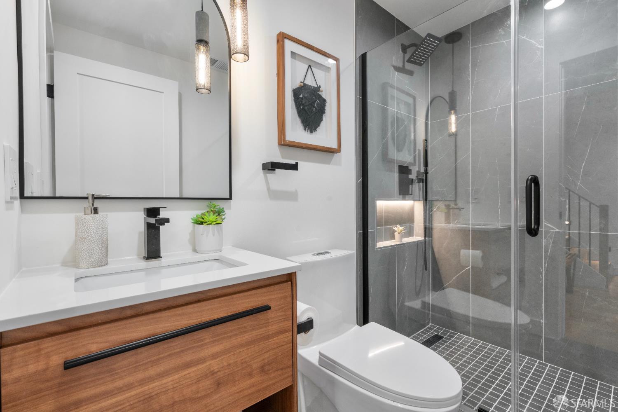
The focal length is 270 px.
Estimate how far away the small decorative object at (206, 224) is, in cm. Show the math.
Opposite edges: (208, 202), (208, 253)
Physical size ≈ 19.0 cm
Size in the image = 253 - 202 = 51 px
Depth = focal length · physical size / size in the image = 270 · 19.0 / 51 = 100.6 cm
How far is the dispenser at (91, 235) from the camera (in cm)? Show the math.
Opposite edges: (91, 193), (90, 268)
Physical size ≈ 21.8 cm
Size in the image = √((91 - 90)² + (268 - 193)²) = 75 px
Depth = focal length · physical size / size in the image = 270 · 21.8 / 75 = 78.5 cm
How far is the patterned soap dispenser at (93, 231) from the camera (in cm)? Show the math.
Opposite edges: (91, 193), (91, 268)
Physical size ≈ 21.7 cm
Size in the image = 268 - 193 = 75 px
Depth = focal length · physical size / size in the image = 270 · 21.7 / 75 = 78.1 cm
